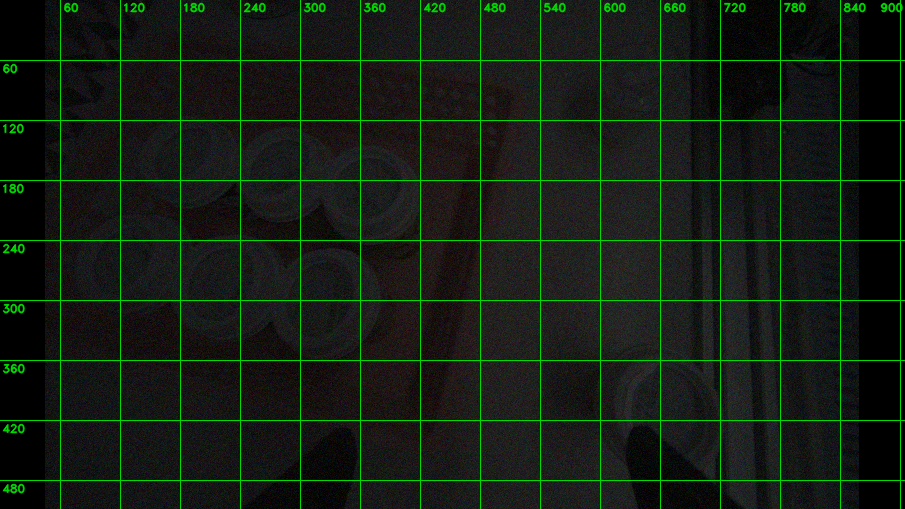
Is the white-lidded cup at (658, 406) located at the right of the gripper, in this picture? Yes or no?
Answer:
yes
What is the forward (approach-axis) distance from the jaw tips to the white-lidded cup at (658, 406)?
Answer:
6.0cm
